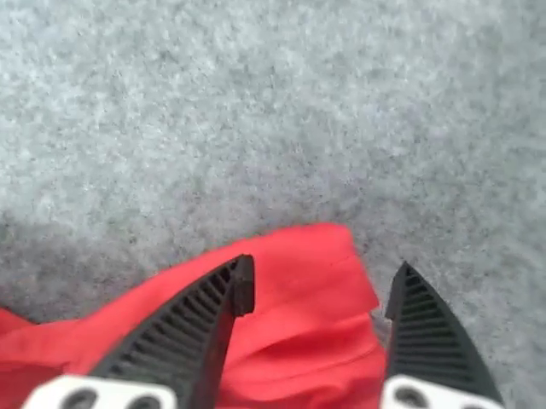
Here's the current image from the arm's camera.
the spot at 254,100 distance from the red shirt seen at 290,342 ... 9 centimeters
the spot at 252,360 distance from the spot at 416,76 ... 12 centimeters
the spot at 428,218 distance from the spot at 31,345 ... 16 centimeters
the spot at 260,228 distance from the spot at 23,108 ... 10 centimeters
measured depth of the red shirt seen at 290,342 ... 14 centimeters
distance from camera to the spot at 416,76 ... 14 centimeters
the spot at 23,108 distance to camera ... 15 centimeters
